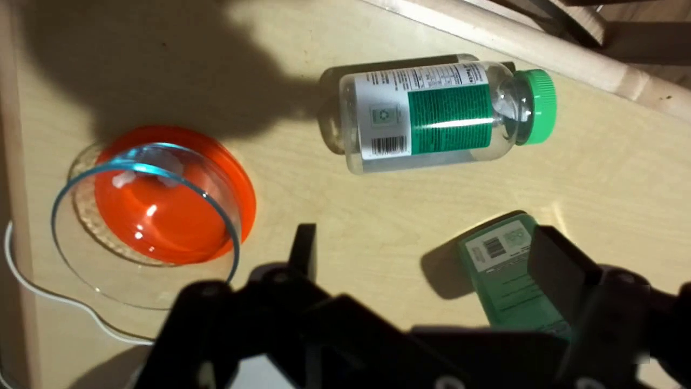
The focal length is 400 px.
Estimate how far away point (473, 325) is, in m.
0.52
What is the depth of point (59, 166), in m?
0.38
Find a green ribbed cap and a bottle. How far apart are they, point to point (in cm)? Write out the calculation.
Green ribbed cap: pixel (536, 76), depth ≈ 29.6 cm
Bottle: pixel (447, 114), depth ≈ 28.2 cm
Difference across the image ≈ 7.6 cm
Depth difference = 29.6 − 28.2 = 1.4 cm
Total distance = √(difference across the image² + depth difference²) = √(7.6² + 1.4²) = 7.7 cm
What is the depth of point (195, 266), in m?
0.42
